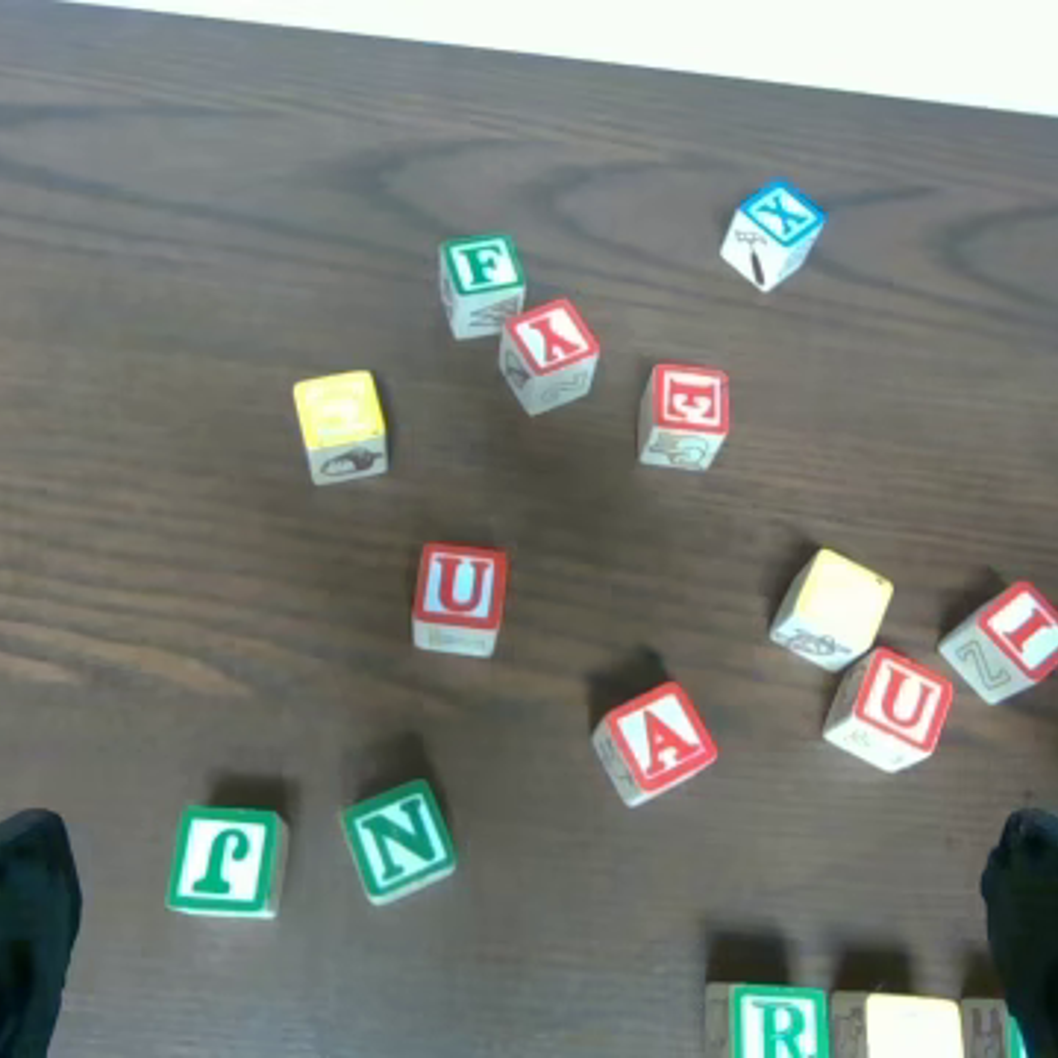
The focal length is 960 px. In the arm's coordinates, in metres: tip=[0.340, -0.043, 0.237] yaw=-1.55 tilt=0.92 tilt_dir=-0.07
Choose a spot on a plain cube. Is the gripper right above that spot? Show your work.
Plain cube: at (827, 621)
Spot straight below the gripper: (435, 962)
Offset right in the picture ≈ 0.135 m
Offset up in the picture ≈ 0.112 m
Picture right, in the arm's axes = (cos(yaw), sin(yaw)) = (cos(-1.55), sin(-1.55)) = (0.021, -1.000)
Picture up, in the arm's axes = (-sin(yaw), cos(yaw)) = (1.000, 0.021)
Move = offset right * picture right + offset up * picture up = 0.135 * (0.021, -1.000) + 0.112 * (1.000, 0.021) = (0.115, -0.133) m
Goal = tip + move = (0.340, -0.043) + (0.115, -0.133) = (0.455, -0.176) m
Length of the move = sqrt(0.115^2 + (-0.133)^2) = 0.176 m
Lined up (within 0.02 m)? 0.176 >= 0.02, so no
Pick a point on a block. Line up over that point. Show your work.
Block: at (650, 736)
Spot straight below the gripper: (435, 962)
Offset right in the picture ≈ 0.067 m
Offset up in the picture ≈ 0.069 m
Picture right, in the arm's axes = (cos(yaw), sin(yaw)) = (cos(-1.55), sin(-1.55)) = (0.021, -1.000)
Picture up, in the arm's axes = (-sin(yaw), cos(yaw)) = (1.000, 0.021)
Move = offset right * picture right + offset up * picture up = 0.067 * (0.021, -1.000) + 0.069 * (1.000, 0.021) = (0.070, -0.066) m
Goal = tip + move = (0.340, -0.043) + (0.070, -0.066) = (0.410, -0.109) m
Length of the move = sqrt(0.070^2 + (-0.066)^2) = 0.096 m
Lined up already (within 0.02 m)? 0.096 >= 0.02, so no
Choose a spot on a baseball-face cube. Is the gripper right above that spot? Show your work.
Baseball-face cube: at (548, 354)
Spot straight below the gripper: (435, 962)
Offset right in the picture ≈ 0.034 m
Offset up in the picture ≈ 0.219 m
Picture right, in the arm's axes = (cos(yaw), sin(yaw)) = (cos(-1.55), sin(-1.55)) = (0.021, -1.000)
Picture up, in the arm's axes = (-sin(yaw), cos(yaw)) = (1.000, 0.021)
Move = offset right * picture right + offset up * picture up = 0.034 * (0.021, -1.000) + 0.219 * (1.000, 0.021) = (0.220, -0.029) m
Goal = tip + move = (0.340, -0.043) + (0.220, -0.029) = (0.560, -0.072) m
Length of the move = sqrt(0.220^2 + (-0.029)^2) = 0.222 m
Lined up (within 0.02 m)? 0.222 >= 0.02, so no
